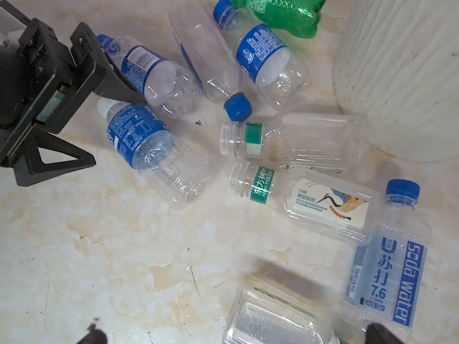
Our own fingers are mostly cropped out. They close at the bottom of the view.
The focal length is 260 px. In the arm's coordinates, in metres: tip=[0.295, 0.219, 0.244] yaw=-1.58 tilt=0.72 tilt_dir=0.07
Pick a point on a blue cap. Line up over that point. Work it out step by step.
Blue cap: at (401, 187)
Spot straight below the gripper: (244, 287)
Gap right in the image ≈ 0.177 m
Gap up in the image ≈ 0.100 m
Image right, in the arm's axes = (cos(yaw), sin(yaw)) = (cos(-1.58), sin(-1.58)) = (-0.009, -1.000)
Image up, in the arm's axes = (-sin(yaw), cos(yaw)) = (1.000, -0.009)
Move = gap right × image right + gap up × image up = 0.177 × (-0.009, -1.000) + 0.100 × (1.000, -0.009) = (0.098, -0.178) m
Goal = tip + move = (0.295, 0.219) + (0.098, -0.178) = (0.393, 0.041) m
Distance to move = √(0.098² + (-0.178)²) = 0.203 m
Lined up already (within 0.02 m)? 0.203 ≥ 0.02, so no
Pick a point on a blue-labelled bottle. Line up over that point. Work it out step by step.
Blue-labelled bottle: at (156, 153)
Spot straight below the gripper: (244, 287)
Gap right in the image ≈ -0.105 m
Gap up in the image ≈ 0.144 m
Image right, in the arm's axes = (cos(yaw), sin(yaw)) = (cos(-1.58), sin(-1.58)) = (-0.009, -1.000)
Image up, in the arm's axes = (-sin(yaw), cos(yaw)) = (1.000, -0.009)
Move = gap right × image right + gap up × image up = -0.105 × (-0.009, -1.000) + 0.144 × (1.000, -0.009) = (0.145, 0.104) m
Goal = tip + move = (0.295, 0.219) + (0.145, 0.104) = (0.440, 0.323) m
Distance to move = √(0.145² + 0.104²) = 0.178 m
Lined up already (within 0.02 m)? 0.178 ≥ 0.02, so no
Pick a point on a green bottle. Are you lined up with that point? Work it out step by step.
Green bottle: at (287, 0)
Spot straight below the gripper: (244, 287)
Gap right in the image ≈ 0.059 m
Gap up in the image ≈ 0.325 m
Image right, in the arm's axes = (cos(yaw), sin(yaw)) = (cos(-1.58), sin(-1.58)) = (-0.009, -1.000)
Image up, in the arm's axes = (-sin(yaw), cos(yaw)) = (1.000, -0.009)
Move = gap right × image right + gap up × image up = 0.059 × (-0.009, -1.000) + 0.325 × (1.000, -0.009) = (0.324, -0.062) m
Goal = tip + move = (0.295, 0.219) + (0.324, -0.062) = (0.619, 0.157) m
Distance to move = √(0.324² + (-0.062)²) = 0.330 m
Lined up (within 0.02 m)? 0.330 ≥ 0.02, so no
